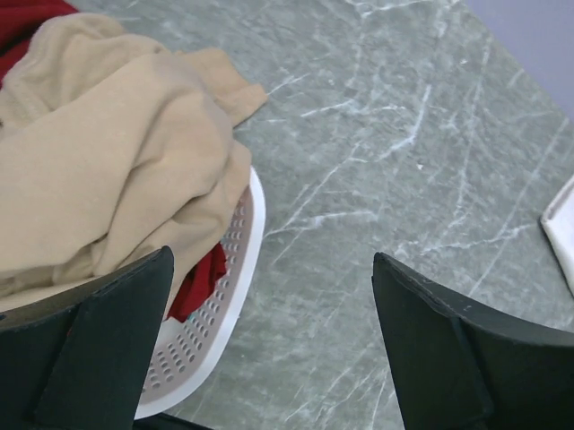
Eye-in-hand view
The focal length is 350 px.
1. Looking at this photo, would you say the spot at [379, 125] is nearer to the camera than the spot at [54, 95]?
No
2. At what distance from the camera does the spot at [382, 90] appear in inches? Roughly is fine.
Estimated at 19 inches.
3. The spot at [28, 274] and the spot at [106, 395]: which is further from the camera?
The spot at [28, 274] sits farther back.
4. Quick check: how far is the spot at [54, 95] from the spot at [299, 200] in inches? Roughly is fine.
About 11 inches, straight-line.
